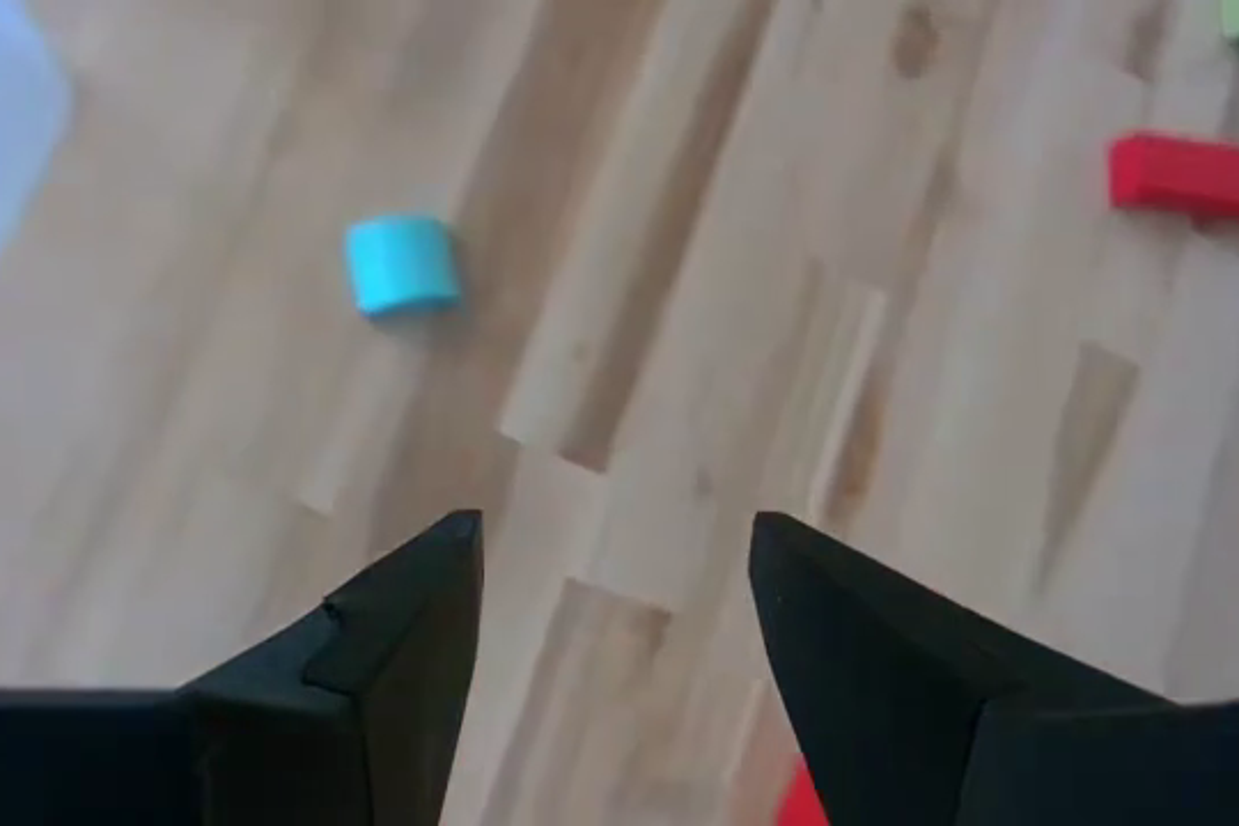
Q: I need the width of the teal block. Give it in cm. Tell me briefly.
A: My estimate is 3.9 centimetres.
